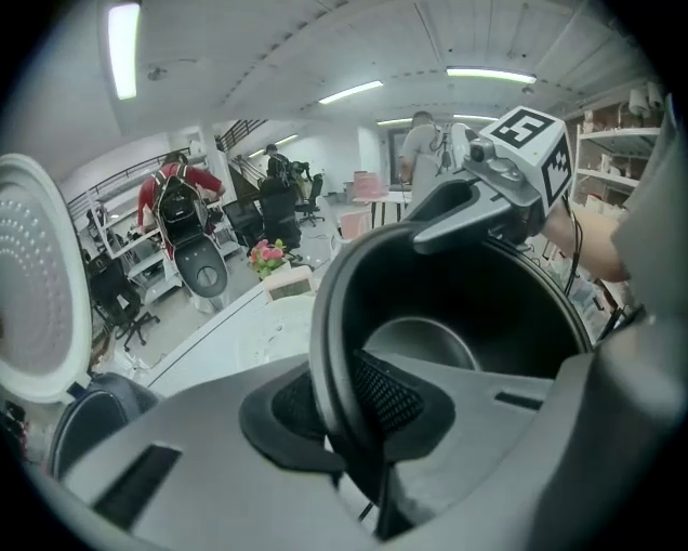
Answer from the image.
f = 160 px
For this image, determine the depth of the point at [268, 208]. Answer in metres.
1.69 m
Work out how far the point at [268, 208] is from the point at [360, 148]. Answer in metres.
3.93 m
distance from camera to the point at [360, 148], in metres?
3.98 m
